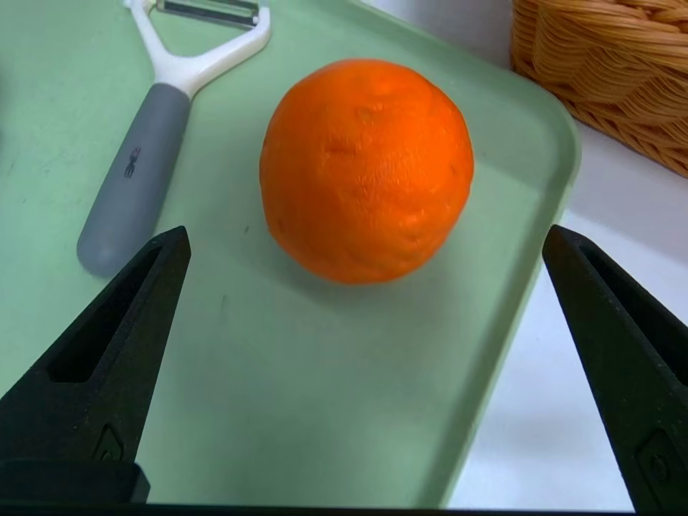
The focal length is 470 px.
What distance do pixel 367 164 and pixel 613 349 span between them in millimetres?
75

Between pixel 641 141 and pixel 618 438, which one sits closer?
pixel 618 438

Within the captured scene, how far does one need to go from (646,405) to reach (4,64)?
26.8 centimetres

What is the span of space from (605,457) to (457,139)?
0.143 m

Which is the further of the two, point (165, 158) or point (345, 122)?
point (165, 158)

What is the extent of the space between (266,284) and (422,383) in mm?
75

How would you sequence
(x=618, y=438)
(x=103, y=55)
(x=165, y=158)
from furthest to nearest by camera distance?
(x=103, y=55), (x=165, y=158), (x=618, y=438)

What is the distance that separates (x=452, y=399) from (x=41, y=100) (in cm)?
22.1

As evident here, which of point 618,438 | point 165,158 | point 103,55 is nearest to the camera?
point 618,438

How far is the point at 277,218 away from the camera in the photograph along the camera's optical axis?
0.494 feet

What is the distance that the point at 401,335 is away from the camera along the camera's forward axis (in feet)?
0.629

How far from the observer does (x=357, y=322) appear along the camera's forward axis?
191mm

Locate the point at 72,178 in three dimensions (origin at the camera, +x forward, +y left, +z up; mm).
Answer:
(195, 118, 34)

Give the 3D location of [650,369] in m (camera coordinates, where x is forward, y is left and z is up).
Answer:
(0.079, -0.051, -0.019)

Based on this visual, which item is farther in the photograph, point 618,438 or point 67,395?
point 618,438

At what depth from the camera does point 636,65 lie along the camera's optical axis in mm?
163

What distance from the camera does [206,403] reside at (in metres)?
0.177

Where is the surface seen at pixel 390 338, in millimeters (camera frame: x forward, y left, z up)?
(191, -19, -33)

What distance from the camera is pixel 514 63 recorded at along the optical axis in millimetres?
225

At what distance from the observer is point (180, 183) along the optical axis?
19.9 centimetres

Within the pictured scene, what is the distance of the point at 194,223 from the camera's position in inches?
7.68

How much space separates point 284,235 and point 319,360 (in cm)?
5.9

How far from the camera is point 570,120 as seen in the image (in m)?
0.213
